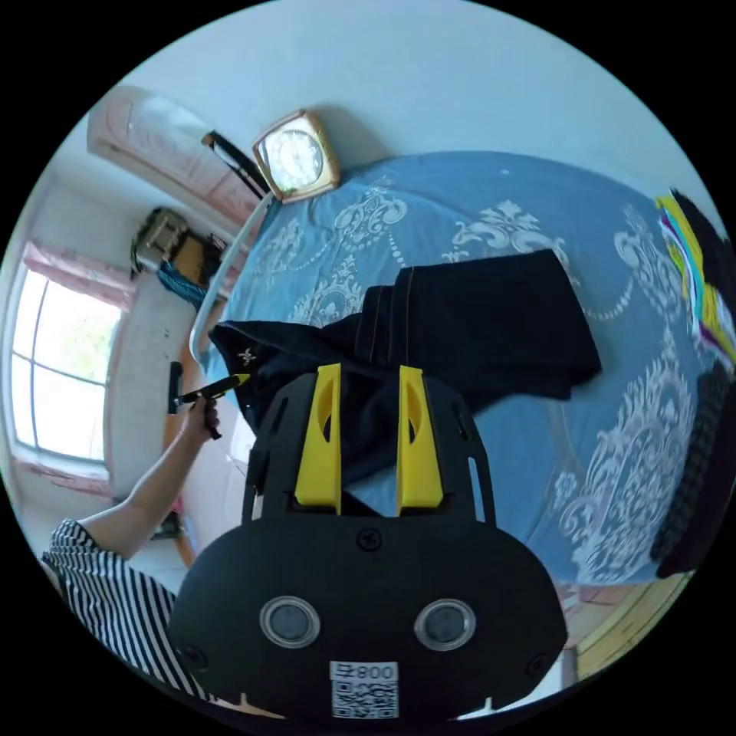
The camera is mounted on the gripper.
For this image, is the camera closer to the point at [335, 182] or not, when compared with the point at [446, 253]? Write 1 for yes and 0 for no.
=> 0
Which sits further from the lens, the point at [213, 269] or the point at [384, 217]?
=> The point at [213, 269]
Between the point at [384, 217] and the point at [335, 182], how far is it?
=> 36.9 centimeters
